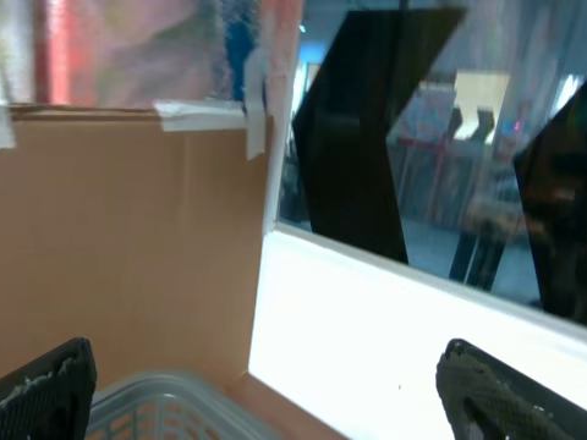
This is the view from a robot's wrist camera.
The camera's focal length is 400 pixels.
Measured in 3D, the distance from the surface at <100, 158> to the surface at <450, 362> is 0.52 metres.
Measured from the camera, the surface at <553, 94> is 0.57 metres away.
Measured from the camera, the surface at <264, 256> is 0.88 metres away.
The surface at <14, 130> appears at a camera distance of 0.42 metres.
